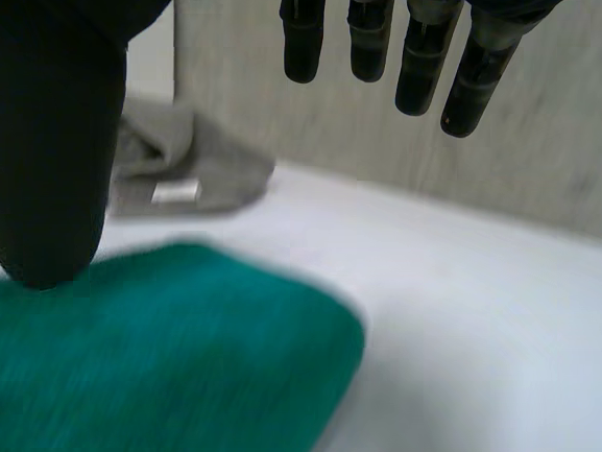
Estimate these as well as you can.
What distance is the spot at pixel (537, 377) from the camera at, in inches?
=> It's 10.4 inches away.
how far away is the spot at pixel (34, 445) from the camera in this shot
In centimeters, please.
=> Its depth is about 13.6 centimeters.
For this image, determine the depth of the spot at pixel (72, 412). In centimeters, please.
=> About 15.0 centimeters from the camera.
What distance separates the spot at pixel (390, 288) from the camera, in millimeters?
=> Somewhere near 352 millimeters.
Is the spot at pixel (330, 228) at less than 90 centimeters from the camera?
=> yes
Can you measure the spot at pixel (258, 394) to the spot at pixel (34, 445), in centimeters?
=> approx 8.0 centimeters
